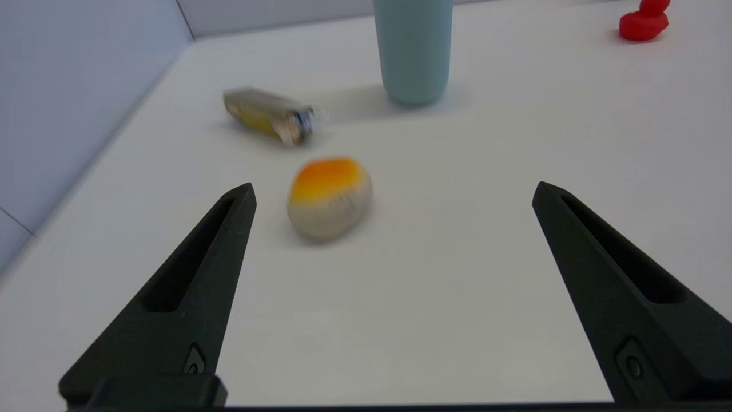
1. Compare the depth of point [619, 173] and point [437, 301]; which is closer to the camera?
It's point [437, 301].
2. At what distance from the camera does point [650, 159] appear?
It's 28.4 cm away.
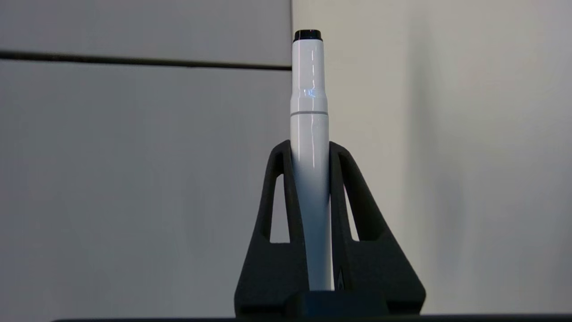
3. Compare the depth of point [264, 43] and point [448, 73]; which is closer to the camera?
It's point [448, 73].
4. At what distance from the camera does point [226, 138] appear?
It's 26.2 cm away.
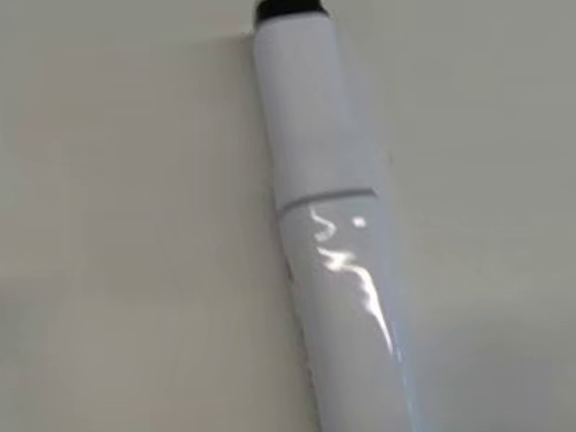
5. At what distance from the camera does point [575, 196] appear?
It's 16.7 cm away.
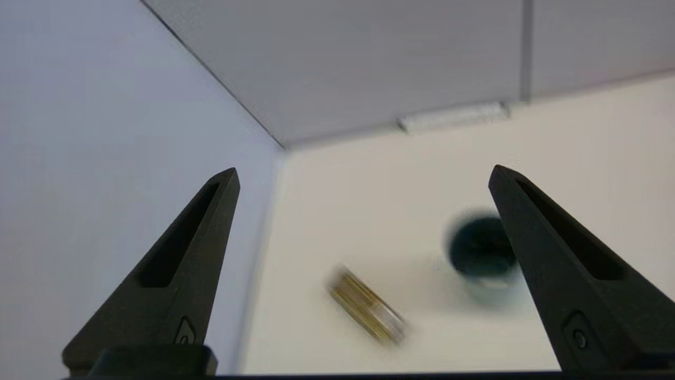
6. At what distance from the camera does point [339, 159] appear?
It's 59.9 cm away.
